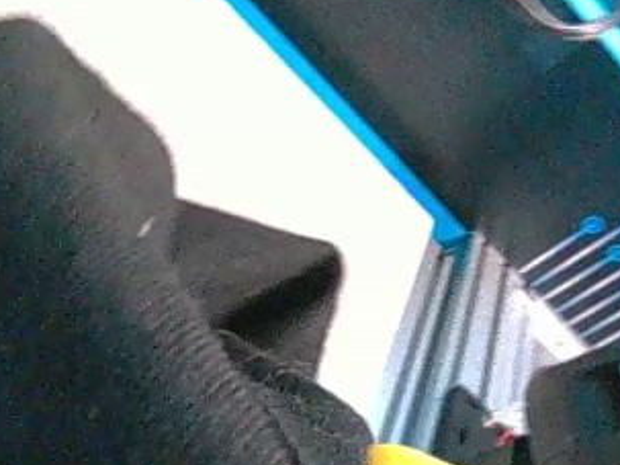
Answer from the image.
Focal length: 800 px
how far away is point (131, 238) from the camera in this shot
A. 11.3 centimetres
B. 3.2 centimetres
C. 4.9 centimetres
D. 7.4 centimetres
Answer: D. 7.4 centimetres
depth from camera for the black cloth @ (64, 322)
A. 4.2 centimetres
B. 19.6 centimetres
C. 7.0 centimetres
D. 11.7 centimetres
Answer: C. 7.0 centimetres
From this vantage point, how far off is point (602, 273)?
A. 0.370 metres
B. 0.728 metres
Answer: B. 0.728 metres
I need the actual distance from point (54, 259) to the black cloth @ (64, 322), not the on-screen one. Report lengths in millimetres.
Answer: 6 millimetres
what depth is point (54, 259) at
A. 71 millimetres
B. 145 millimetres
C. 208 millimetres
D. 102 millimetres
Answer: A. 71 millimetres
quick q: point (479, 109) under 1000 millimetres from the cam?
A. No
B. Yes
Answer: B. Yes
